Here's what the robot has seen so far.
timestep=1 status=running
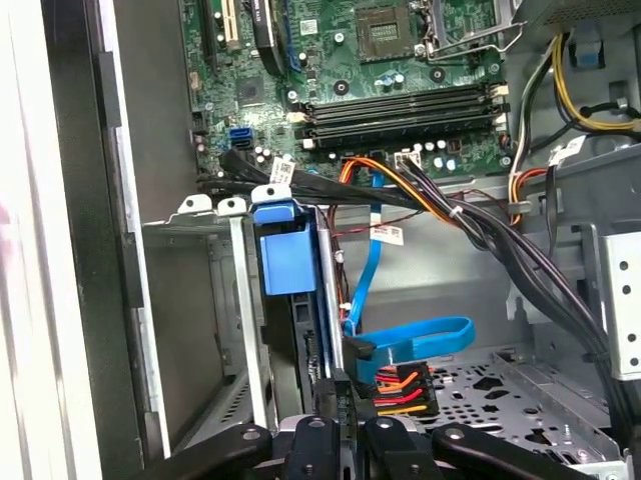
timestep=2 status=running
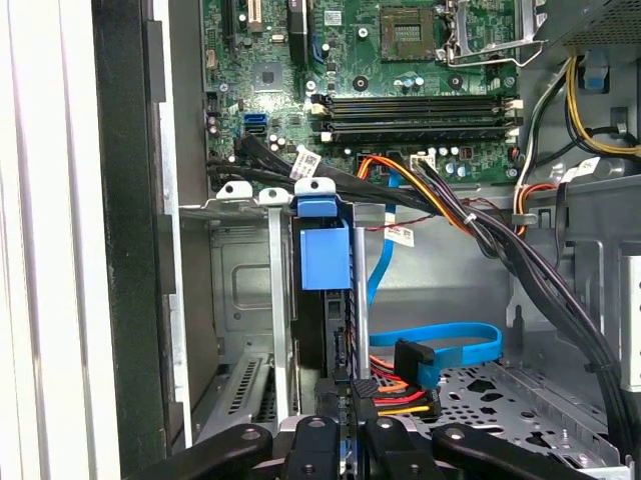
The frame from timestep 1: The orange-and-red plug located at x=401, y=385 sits 0.180 metres from the camera.
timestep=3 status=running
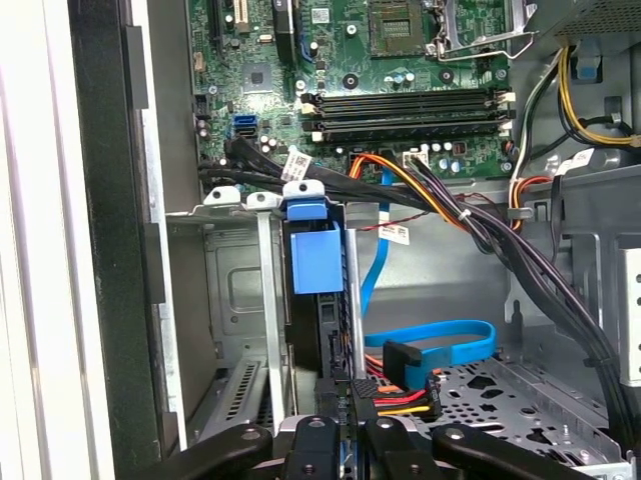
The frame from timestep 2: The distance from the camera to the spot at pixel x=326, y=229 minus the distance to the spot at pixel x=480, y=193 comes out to -0.151 metres.
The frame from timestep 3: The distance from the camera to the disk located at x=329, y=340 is 0.175 metres.
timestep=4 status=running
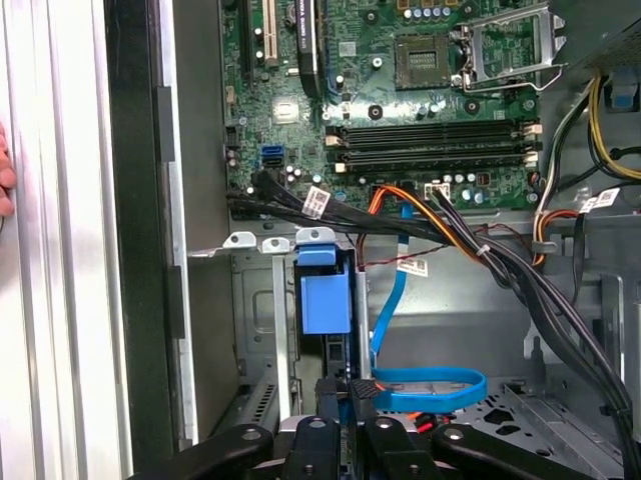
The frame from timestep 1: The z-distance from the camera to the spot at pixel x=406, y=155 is 0.286 metres.
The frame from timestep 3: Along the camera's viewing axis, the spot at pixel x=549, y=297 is 0.209 metres out.
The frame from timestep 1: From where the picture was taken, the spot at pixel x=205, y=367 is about 0.278 metres away.
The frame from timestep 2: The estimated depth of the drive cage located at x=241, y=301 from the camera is 0.323 metres.
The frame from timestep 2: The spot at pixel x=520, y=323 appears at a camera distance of 0.278 metres.
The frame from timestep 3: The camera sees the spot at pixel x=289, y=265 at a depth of 0.171 metres.
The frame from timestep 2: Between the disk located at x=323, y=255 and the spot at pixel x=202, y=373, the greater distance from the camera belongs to the spot at pixel x=202, y=373.
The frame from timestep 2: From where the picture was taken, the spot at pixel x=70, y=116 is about 0.321 metres away.
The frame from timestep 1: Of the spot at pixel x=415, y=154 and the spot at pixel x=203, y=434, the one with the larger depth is the spot at pixel x=415, y=154.
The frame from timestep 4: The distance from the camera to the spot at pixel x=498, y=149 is 0.300 metres.
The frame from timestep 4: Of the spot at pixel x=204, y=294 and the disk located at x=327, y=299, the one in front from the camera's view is the disk located at x=327, y=299.
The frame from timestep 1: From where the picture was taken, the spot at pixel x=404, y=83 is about 0.308 metres away.
